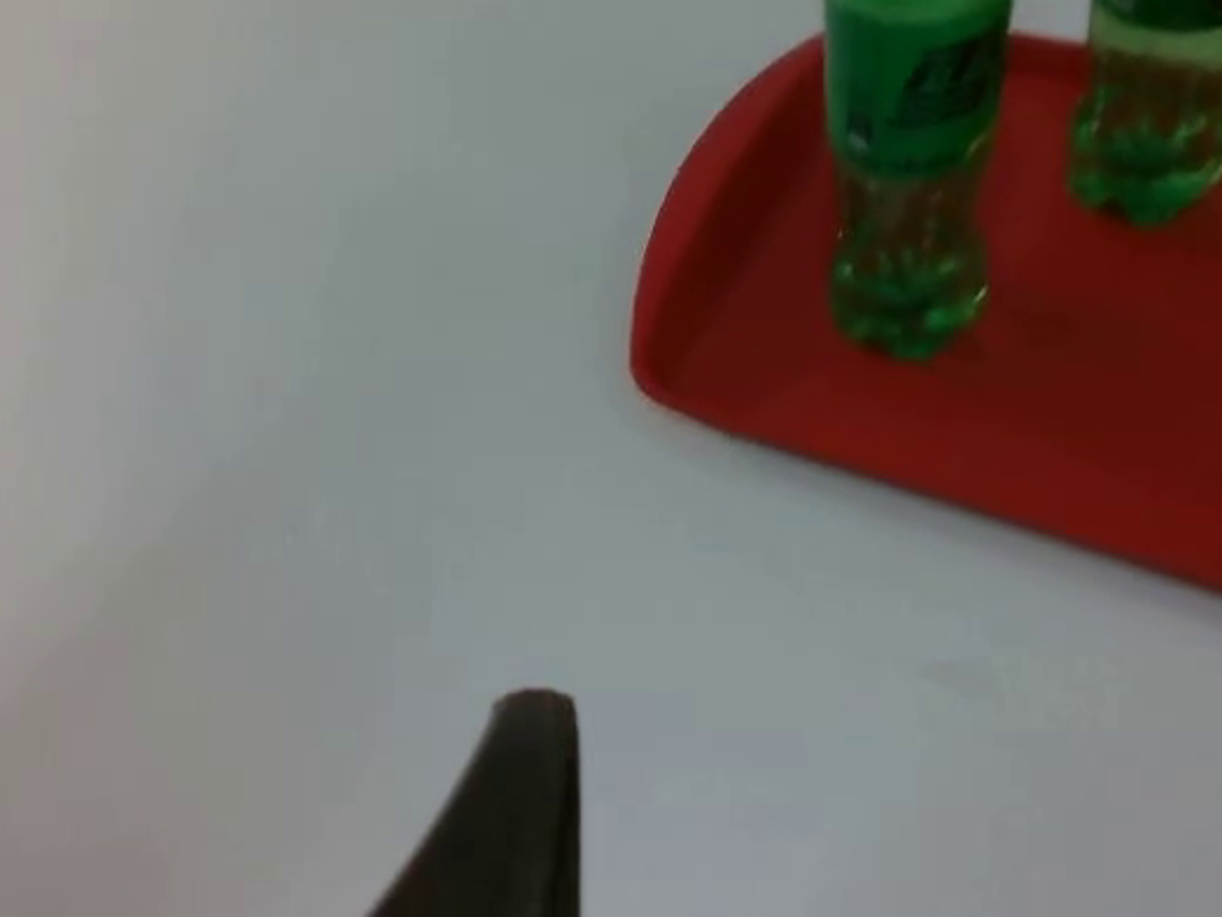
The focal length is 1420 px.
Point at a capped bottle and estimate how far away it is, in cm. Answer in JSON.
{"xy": [913, 101], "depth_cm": 45.7}
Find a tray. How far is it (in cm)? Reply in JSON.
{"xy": [1143, 402], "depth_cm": 52.4}
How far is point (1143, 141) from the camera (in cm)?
55.3
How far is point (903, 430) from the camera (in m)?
0.530
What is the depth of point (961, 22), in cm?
43.6
